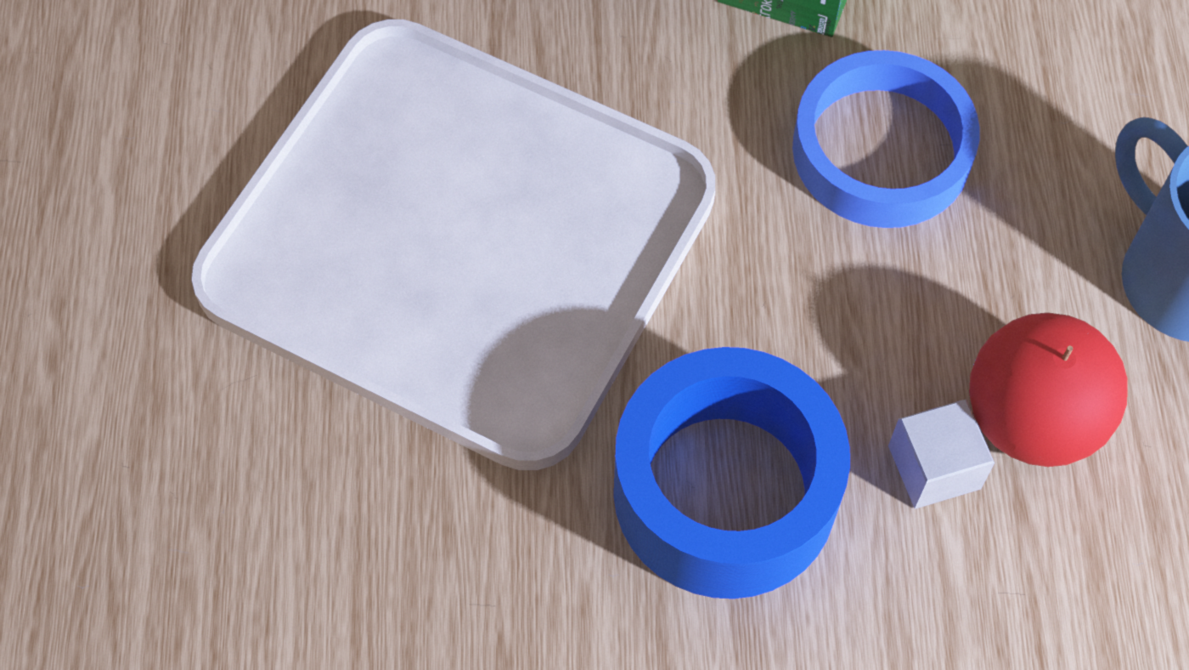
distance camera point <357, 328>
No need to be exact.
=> 91 centimeters
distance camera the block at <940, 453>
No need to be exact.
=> 85 centimeters
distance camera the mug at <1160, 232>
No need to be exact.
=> 87 centimeters
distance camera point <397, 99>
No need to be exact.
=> 97 centimeters
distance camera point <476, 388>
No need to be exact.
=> 89 centimeters
